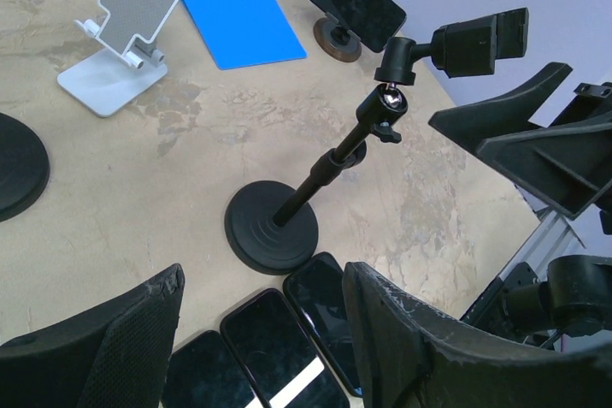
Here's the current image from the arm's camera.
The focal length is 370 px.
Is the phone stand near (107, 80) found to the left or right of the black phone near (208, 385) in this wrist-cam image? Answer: left
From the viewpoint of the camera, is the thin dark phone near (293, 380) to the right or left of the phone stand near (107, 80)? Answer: right
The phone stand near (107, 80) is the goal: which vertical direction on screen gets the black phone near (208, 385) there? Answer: up
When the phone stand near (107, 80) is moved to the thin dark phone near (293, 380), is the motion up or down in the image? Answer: down
